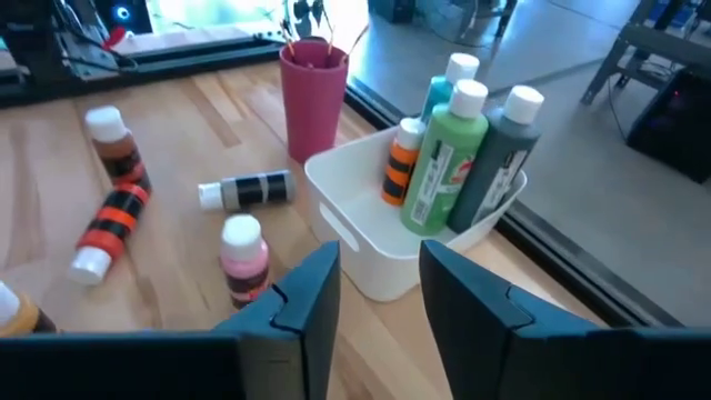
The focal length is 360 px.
From the viewpoint of someone standing in front of the camera but facing toward the lens, on which side, right or left, does the pink bottle at (246, 250) sit relative to the green bottle at (458, 127)? Answer in JSON.
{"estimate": "right"}
To carry the green bottle at (458, 127) over to the pink bottle at (246, 250), should the arm head toward the left side of the frame? Answer in JSON.
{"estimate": "yes"}
